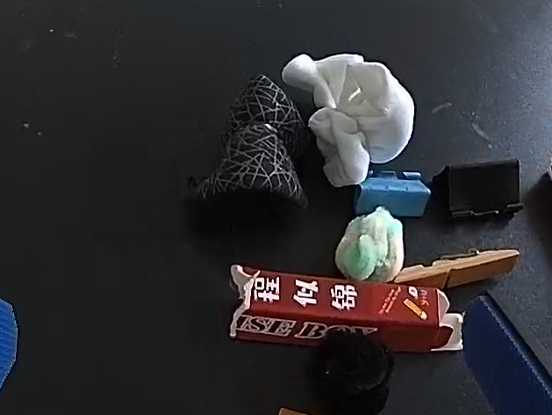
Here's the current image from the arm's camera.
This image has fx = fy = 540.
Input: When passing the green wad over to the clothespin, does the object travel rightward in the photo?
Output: yes
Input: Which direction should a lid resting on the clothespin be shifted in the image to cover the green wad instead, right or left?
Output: left
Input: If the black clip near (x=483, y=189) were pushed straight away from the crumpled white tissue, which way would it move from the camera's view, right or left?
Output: right
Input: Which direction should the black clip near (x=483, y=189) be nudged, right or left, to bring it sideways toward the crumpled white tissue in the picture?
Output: left
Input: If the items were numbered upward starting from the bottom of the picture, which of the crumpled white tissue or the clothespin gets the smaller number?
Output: the clothespin
